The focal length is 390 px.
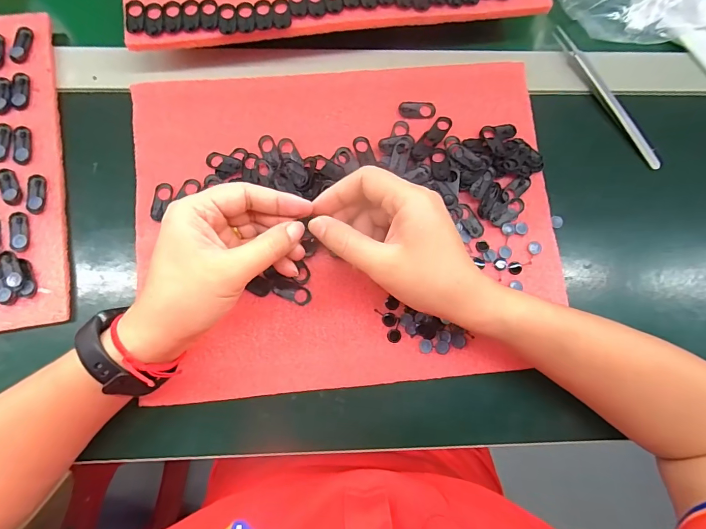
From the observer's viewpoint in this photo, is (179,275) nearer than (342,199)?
Yes

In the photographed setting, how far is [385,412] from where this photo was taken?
0.298m

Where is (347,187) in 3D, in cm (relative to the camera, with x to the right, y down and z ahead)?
(-0.4, -5.1, 25.4)

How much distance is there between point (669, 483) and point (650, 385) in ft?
0.246

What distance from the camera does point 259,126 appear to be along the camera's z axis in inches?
12.80

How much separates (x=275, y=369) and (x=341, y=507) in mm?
105

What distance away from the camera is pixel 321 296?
30.8 centimetres

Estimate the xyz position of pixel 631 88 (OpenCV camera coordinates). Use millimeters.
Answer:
(255, -161, 353)

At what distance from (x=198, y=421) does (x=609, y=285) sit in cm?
35.1

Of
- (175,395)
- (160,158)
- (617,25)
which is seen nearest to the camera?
(175,395)

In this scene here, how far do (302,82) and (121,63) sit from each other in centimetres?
16.2

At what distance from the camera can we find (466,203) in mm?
321

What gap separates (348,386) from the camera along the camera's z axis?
0.973ft

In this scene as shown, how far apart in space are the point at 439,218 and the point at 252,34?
0.216 m

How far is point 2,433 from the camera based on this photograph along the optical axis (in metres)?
0.230

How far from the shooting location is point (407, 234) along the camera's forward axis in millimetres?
230

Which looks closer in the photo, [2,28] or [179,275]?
[179,275]

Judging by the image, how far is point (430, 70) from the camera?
337 mm

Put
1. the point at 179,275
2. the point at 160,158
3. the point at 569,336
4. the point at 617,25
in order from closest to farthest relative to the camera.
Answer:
the point at 179,275, the point at 569,336, the point at 160,158, the point at 617,25

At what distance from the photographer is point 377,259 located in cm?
23.4

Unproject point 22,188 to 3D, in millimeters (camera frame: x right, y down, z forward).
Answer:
(-264, -60, 308)

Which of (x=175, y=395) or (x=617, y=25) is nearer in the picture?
(x=175, y=395)

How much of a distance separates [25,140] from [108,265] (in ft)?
0.404
